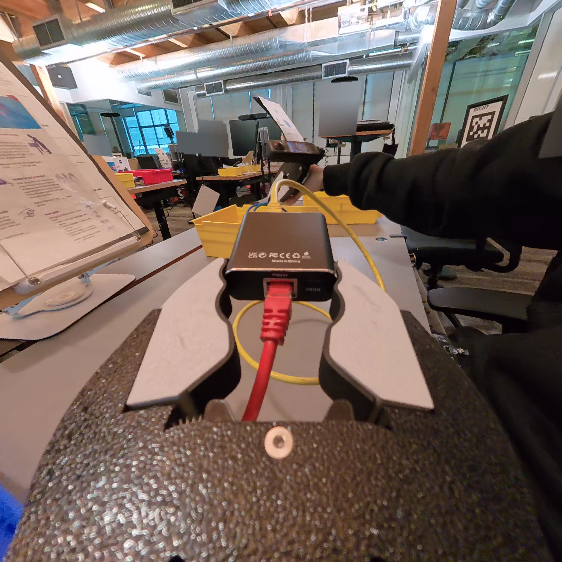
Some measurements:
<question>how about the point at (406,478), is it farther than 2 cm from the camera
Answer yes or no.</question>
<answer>Yes</answer>
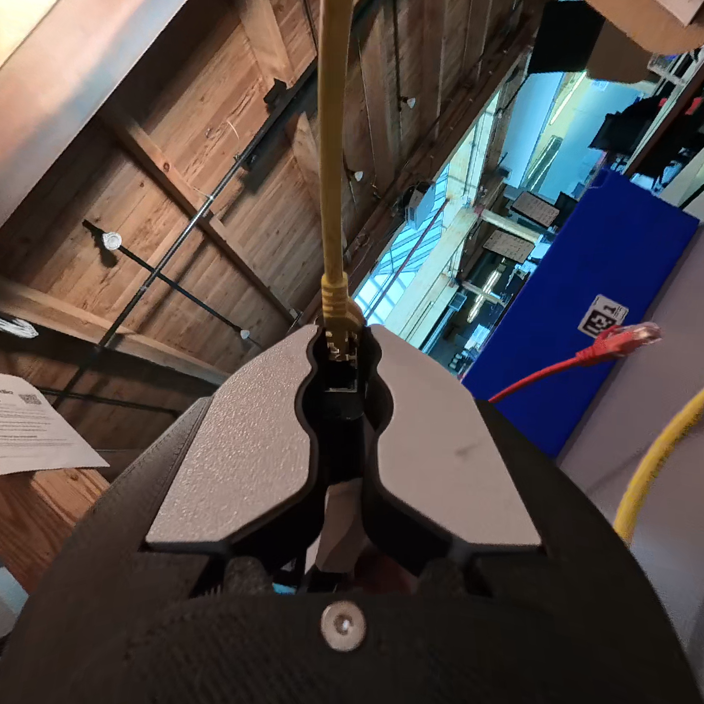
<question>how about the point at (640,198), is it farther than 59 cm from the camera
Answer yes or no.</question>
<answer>No</answer>
